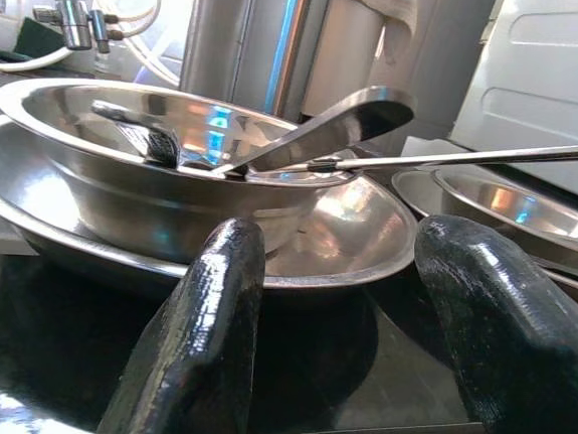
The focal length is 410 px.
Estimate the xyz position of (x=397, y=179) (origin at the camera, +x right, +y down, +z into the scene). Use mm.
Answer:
(74, -26, 268)

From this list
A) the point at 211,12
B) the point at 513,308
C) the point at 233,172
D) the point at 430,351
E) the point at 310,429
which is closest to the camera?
the point at 513,308

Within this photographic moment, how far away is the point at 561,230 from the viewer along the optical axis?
260 millimetres

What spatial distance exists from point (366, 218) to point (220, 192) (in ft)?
0.33

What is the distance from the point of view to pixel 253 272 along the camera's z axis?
84 millimetres

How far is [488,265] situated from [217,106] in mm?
192

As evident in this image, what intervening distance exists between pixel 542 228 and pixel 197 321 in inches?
10.61

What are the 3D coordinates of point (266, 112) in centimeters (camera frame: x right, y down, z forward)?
(-2.0, -9.3, 35.2)

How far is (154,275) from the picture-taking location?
112 mm

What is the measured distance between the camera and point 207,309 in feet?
0.21

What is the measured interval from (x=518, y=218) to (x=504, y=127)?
267 millimetres

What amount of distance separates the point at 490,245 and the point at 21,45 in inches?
24.75

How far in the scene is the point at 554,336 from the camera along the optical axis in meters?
0.06

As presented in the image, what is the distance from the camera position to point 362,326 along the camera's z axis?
0.16m

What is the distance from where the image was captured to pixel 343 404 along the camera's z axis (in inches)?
4.87

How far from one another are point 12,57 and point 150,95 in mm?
406

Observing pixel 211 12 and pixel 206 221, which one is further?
pixel 211 12

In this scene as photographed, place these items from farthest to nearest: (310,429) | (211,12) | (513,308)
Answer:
1. (211,12)
2. (310,429)
3. (513,308)

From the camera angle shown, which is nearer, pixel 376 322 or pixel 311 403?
pixel 311 403

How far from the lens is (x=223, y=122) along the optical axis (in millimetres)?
225

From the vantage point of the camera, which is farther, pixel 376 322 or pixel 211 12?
pixel 211 12

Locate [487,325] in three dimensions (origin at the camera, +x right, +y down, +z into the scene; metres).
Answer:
(0.034, 0.019, 0.068)

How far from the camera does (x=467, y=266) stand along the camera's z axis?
0.245 feet
